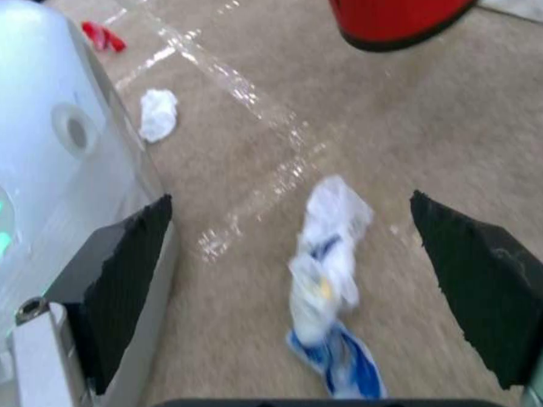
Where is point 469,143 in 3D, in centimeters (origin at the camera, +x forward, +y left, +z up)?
(35.6, -23.9, 5.5)

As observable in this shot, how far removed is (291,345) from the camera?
0.896 feet

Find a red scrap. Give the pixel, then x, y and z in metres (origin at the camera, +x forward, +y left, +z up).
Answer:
(104,36), at (0.976, 0.556, 0.418)

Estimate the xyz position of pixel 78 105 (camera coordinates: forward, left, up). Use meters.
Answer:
(0.235, 0.155, 0.059)

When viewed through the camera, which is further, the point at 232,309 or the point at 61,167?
the point at 232,309

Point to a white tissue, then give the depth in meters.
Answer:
(158, 114), 0.572 meters

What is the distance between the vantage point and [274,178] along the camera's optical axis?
41.6 cm

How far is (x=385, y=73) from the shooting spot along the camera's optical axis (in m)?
0.477

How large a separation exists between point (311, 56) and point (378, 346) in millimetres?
433

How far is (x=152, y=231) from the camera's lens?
0.112m

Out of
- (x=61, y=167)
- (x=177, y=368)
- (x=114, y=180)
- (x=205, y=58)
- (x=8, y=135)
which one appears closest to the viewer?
(x=8, y=135)

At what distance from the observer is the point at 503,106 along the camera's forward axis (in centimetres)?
37.2

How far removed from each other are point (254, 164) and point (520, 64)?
1.243ft

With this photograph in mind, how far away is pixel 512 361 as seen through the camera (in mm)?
78

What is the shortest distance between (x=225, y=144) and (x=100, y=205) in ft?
0.911

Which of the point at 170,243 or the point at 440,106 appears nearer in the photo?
the point at 170,243

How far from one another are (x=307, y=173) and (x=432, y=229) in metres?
0.297

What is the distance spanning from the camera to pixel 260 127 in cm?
49.2

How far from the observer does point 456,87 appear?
0.414m
